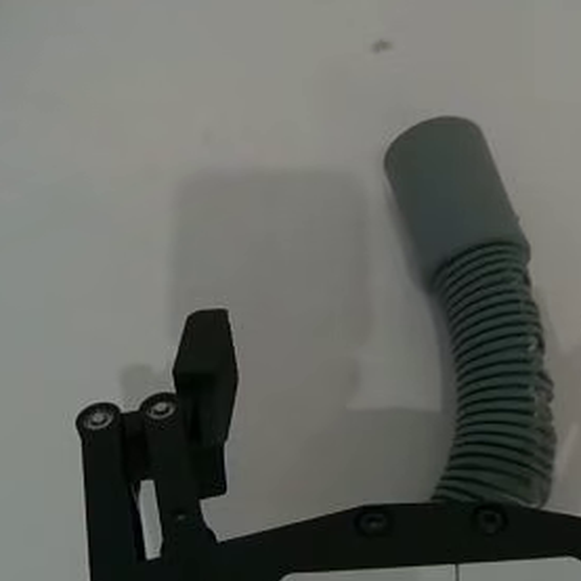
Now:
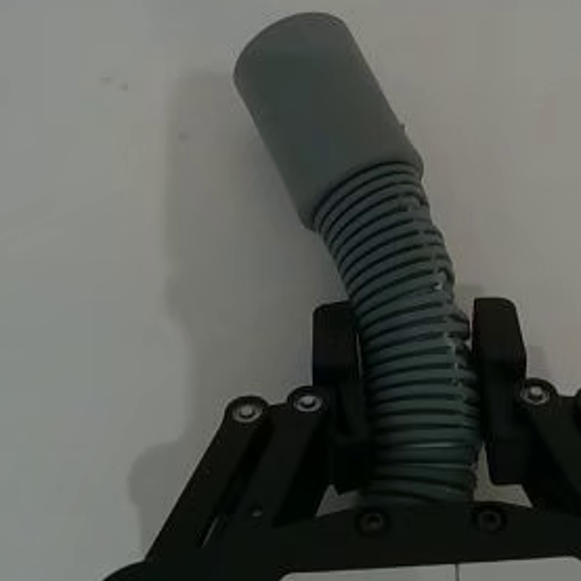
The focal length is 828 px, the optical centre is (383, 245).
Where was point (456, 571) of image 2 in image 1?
on the gripper
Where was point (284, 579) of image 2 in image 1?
on the gripper
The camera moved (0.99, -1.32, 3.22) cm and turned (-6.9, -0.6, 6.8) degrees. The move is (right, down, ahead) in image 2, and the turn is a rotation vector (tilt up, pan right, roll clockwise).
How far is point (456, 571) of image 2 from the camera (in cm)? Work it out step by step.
Same point in image 1: it moves with the camera, so can't triangulate
Estimated depth ≈ 10.7 cm
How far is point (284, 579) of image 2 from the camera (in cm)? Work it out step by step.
Same point in image 1: it moves with the camera, so can't triangulate
Estimated depth ≈ 10.8 cm
